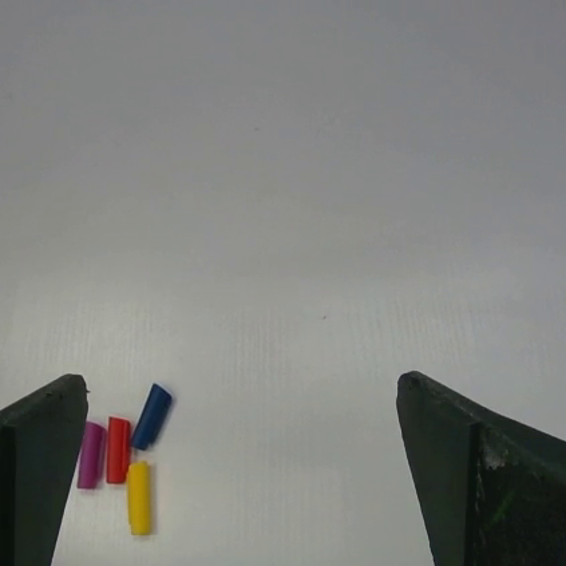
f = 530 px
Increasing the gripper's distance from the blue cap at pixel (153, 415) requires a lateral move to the right.
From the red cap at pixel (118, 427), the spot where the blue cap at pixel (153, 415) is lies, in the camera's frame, 2.2 cm right, 0.8 cm up and 0.1 cm back.
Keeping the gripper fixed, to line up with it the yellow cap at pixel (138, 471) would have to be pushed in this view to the right.
